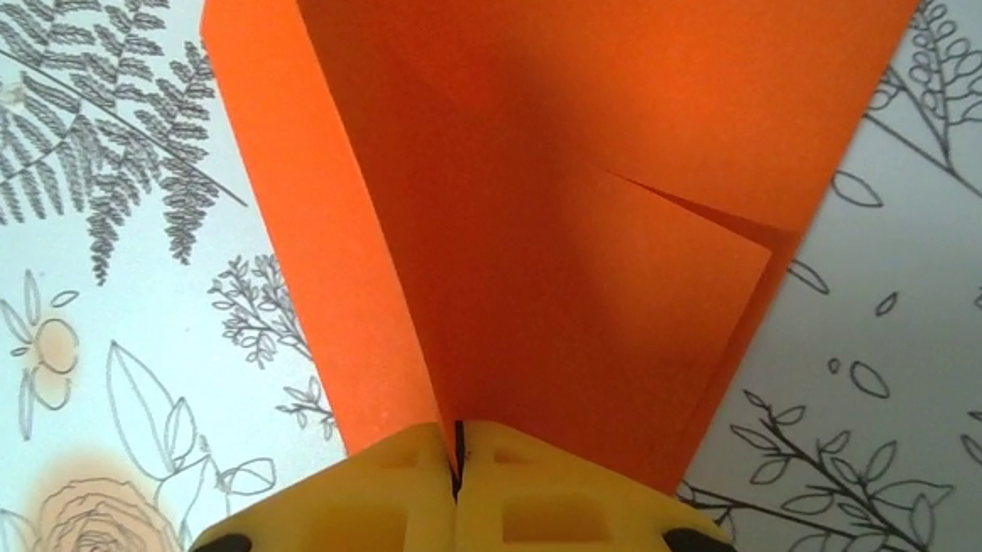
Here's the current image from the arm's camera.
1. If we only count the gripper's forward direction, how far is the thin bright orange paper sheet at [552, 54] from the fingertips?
22 millimetres along the approach axis.
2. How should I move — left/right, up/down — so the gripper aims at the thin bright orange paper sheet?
14 millimetres to the right and 52 millimetres up, roughly.
